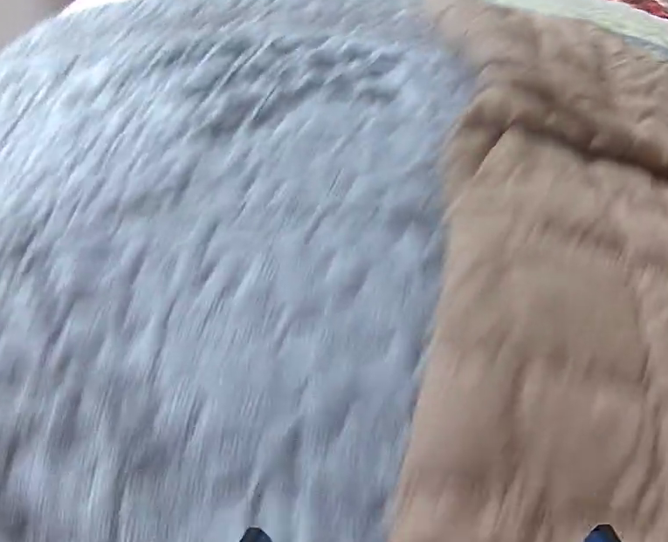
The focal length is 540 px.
Depth-wise, of the point at column 134, row 317 and the point at column 382, row 157, the nearer is the point at column 134, row 317.
The point at column 662, row 303 is at a depth of 0.193 m.
From the point at column 382, row 157 to the point at column 662, row 303 it is 0.162 m.
The picture puts the point at column 357, row 456 at a depth of 0.171 m.
The point at column 363, row 186 sits 0.270 m from the camera.
Straight-line distance, the point at column 357, row 456 to the point at column 650, row 150: 0.255 m.
Going straight from the point at column 363, row 186 to the point at column 254, row 367 covers 0.116 m.
In camera coordinates, the point at column 650, row 150 has a depth of 0.281 m.
